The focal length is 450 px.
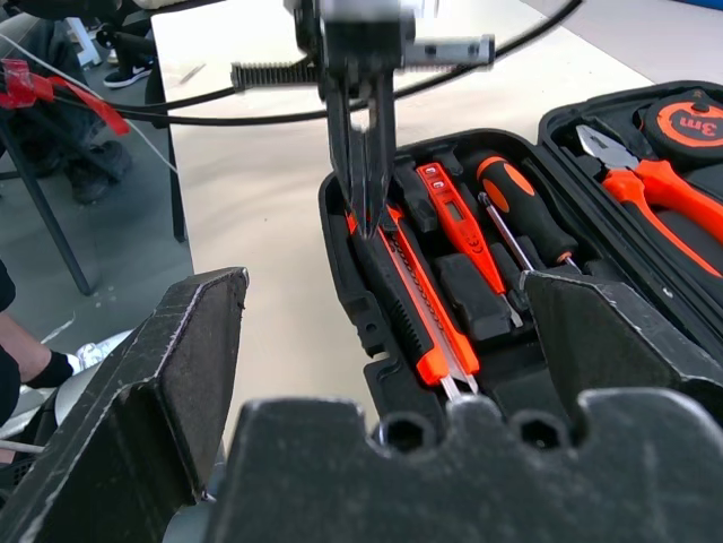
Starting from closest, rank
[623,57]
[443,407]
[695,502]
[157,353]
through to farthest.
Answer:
1. [695,502]
2. [157,353]
3. [443,407]
4. [623,57]

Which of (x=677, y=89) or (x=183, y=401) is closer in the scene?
(x=183, y=401)

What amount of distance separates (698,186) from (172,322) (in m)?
0.286

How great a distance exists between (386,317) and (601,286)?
0.482 feet

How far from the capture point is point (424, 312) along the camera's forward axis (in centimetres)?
21.4

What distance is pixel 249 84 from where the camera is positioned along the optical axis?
0.214 metres

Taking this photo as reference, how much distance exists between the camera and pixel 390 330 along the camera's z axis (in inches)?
8.33

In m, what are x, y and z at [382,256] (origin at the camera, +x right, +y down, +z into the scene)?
(0.013, -0.006, 0.233)

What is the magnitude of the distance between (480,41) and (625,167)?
12.5 cm

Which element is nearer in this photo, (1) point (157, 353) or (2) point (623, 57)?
(1) point (157, 353)

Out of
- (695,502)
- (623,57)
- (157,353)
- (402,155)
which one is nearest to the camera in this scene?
(695,502)

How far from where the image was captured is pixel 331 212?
26.3cm

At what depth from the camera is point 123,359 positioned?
6.1 centimetres

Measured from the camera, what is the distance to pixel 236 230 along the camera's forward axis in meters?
0.296

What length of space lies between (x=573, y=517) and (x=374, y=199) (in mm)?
194

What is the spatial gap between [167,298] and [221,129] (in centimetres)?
33.0

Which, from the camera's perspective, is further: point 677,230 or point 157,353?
point 677,230

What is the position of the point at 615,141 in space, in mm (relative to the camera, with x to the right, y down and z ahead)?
(159, -77, 275)

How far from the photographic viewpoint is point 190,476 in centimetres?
6.5

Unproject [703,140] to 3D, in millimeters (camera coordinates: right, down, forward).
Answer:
(204, -74, 263)

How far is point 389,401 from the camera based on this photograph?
0.190 metres

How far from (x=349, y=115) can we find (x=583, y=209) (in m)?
0.134

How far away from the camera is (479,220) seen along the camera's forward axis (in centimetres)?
25.9
